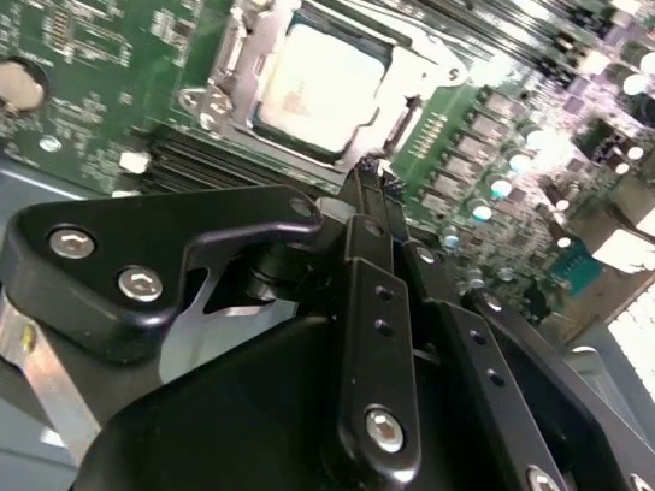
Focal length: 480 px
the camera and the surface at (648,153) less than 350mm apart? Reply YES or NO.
YES.
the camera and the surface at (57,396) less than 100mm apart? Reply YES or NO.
YES.
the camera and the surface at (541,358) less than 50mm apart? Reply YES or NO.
NO.
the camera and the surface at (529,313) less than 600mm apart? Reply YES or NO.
YES.
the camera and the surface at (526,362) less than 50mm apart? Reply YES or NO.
NO.
